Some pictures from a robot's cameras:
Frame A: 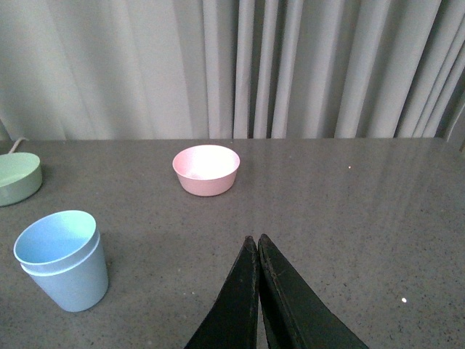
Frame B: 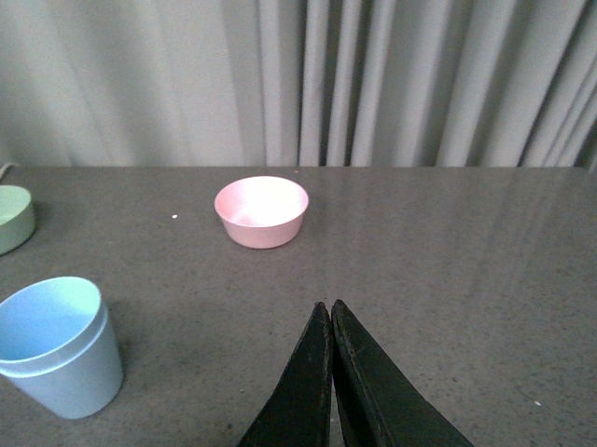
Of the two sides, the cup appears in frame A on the left.
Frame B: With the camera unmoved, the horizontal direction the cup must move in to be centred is right.
